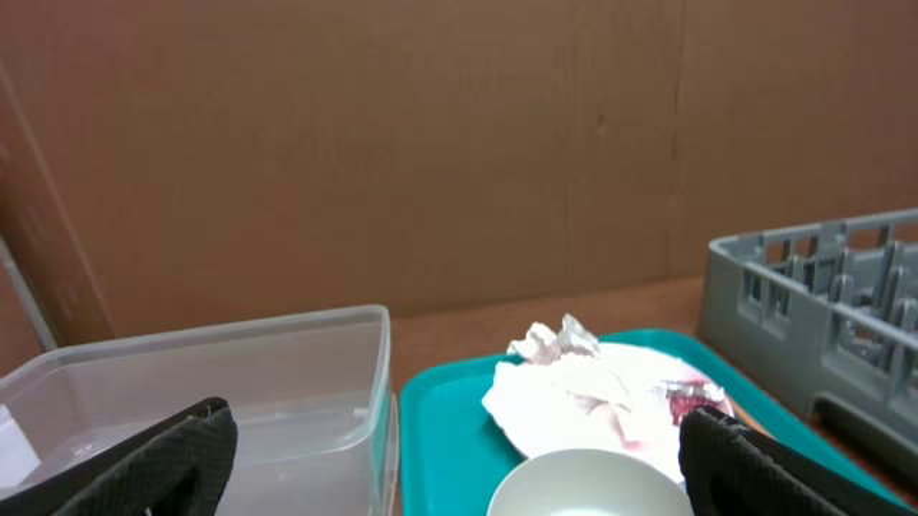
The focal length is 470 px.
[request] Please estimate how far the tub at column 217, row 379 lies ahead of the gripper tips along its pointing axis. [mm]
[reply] ~266 mm.
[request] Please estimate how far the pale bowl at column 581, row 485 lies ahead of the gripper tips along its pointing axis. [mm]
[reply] ~138 mm.
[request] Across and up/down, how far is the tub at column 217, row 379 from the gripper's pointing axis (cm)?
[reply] 22.7 cm to the left / 21.7 cm down.
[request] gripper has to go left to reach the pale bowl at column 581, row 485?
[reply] No.
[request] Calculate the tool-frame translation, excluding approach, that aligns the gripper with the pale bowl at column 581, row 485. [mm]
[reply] 79 mm to the right / 194 mm down.
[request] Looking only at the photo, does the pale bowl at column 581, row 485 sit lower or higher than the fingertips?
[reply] Lower.
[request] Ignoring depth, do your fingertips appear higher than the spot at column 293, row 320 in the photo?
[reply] No.
